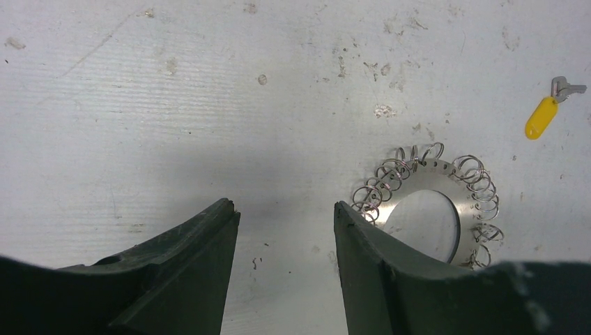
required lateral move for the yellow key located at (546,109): Right
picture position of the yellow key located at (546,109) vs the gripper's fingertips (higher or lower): Higher
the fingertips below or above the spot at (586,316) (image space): Above
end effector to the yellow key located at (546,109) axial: 0.158 m
